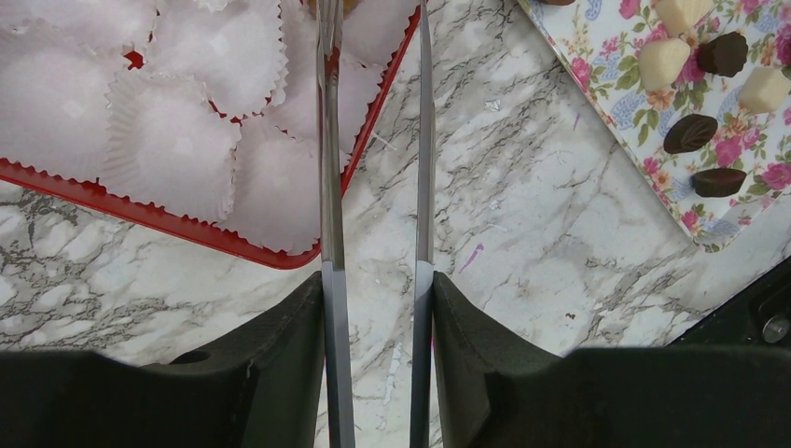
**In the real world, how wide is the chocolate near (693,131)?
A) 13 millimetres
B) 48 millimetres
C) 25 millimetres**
C) 25 millimetres

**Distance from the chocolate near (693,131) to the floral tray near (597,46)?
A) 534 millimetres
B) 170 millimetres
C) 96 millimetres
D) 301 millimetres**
C) 96 millimetres

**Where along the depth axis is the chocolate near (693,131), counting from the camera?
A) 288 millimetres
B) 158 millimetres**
A) 288 millimetres

